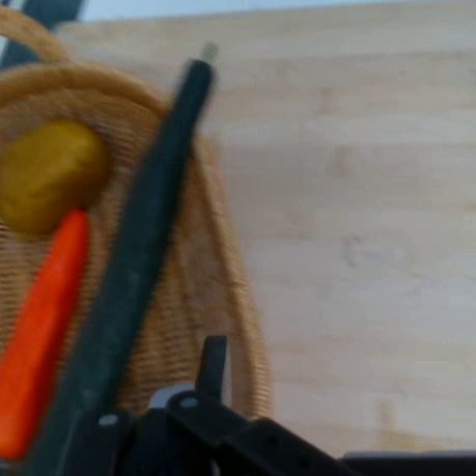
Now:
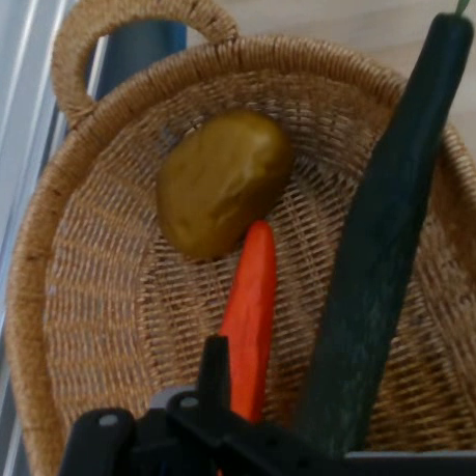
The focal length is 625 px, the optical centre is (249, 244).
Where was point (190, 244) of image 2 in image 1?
[14, 218]
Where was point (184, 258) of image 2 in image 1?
[17, 237]
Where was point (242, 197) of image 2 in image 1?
[59, 186]
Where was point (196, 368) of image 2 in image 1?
[10, 326]
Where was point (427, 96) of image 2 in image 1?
[179, 118]
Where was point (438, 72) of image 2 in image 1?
[188, 101]
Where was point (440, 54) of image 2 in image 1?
[190, 89]
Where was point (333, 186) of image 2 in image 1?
hidden
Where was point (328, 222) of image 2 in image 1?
hidden
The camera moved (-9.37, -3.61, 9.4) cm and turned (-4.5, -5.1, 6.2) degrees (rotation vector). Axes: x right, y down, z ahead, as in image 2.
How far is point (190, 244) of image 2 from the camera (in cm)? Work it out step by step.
Match in image 1: (14, 218)
Lens distortion: small
With the camera's turn undone = (14, 218) rotated by (4.5, 5.1, -6.2) degrees = (71, 192)
Parallax in x = 71 - 190 = -119 px
Pixels from centre = 71 - 249 = -178 px
Depth = (focal length * move right - pixels from centre * move ahead) / parallax = (625 * (-9.37) - (-178) * 9.4) / (-119) = (-5856.25 - (-1673.2)) / (-119) = -4183.05 / (-119) = 35.2 cm
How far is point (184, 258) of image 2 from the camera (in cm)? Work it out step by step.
Match in image 1: (17, 237)
Lens distortion: small
With the camera's turn undone = (17, 237) rotated by (4.5, 5.1, -6.2) degrees = (76, 210)
Parallax in x = 76 - 184 = -108 px
Pixels from centre = 76 - 249 = -173 px
Depth = (focal length * move right - pixels from centre * move ahead) / parallax = (625 * (-9.37) - (-173) * 9.4) / (-108) = (-5856.25 - (-1626.2)) / (-108) = -4230.05 / (-108) = 39.2 cm
